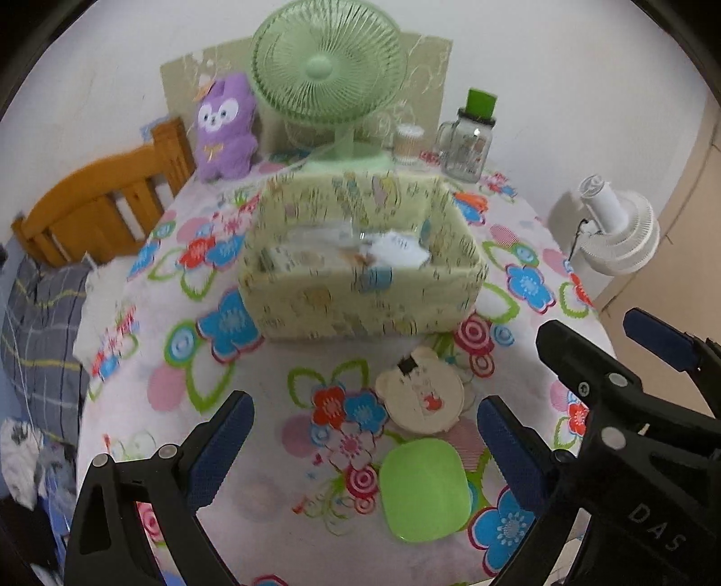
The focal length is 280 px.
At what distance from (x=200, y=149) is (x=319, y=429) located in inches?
20.74

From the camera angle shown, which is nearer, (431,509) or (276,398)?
(431,509)

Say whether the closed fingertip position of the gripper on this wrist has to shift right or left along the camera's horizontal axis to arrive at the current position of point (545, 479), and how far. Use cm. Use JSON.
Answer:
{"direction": "right", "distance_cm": 4.7}

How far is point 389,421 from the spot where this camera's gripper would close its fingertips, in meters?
0.116

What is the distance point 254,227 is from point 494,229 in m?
0.349

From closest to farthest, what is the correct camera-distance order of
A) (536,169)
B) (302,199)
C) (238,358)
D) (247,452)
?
(247,452), (238,358), (302,199), (536,169)

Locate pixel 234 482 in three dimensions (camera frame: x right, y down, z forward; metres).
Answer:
(-0.112, 0.144, 0.188)

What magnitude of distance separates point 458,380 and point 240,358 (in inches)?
8.34

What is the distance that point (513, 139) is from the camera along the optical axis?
1.661ft

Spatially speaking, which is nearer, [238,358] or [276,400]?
[276,400]

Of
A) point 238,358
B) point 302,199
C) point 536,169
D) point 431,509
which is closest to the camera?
point 431,509

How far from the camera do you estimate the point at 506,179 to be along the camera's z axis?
50.4 centimetres

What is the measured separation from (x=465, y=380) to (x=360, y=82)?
37.0 cm

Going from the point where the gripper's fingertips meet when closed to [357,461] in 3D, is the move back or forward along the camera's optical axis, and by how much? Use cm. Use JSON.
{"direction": "forward", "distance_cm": 7.7}

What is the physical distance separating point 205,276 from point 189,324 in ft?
0.242

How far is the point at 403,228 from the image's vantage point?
0.332 meters

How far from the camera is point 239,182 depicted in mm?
443

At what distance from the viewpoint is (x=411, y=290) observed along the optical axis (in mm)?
205

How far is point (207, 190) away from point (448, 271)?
0.479 m

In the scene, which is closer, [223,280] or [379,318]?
[379,318]

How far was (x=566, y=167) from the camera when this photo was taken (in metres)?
0.548

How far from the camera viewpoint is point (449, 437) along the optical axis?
22.1 centimetres

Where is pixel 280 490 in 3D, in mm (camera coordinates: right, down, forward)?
(-70, 146, 189)

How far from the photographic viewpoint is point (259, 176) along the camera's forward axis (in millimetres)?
452

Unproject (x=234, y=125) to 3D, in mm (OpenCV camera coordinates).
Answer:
(-236, -345, 374)

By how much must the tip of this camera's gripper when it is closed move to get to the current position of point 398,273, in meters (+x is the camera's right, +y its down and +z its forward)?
(0.025, -0.064, 0.062)

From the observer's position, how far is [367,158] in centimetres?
45.4
